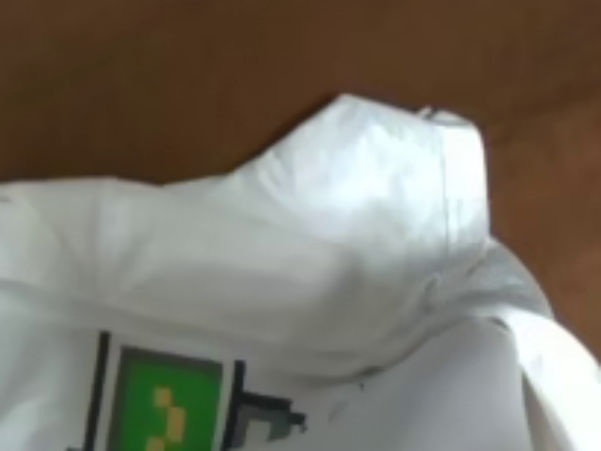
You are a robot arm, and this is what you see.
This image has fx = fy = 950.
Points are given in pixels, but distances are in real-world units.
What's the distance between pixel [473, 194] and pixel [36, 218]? Close to 9 inches.
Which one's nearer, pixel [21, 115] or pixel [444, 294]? The nearer one is pixel [444, 294].
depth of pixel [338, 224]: Pixel [338, 224] sits about 18 inches away.
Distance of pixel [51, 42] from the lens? It's about 21 inches away.
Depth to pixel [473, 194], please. The depth is 18 inches.
